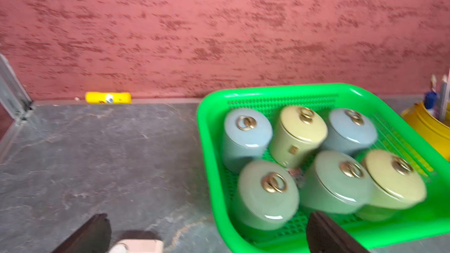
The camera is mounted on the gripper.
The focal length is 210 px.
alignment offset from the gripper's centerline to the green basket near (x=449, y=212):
Right 0.341 m, down 0.168 m
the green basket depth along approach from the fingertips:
0.132 m
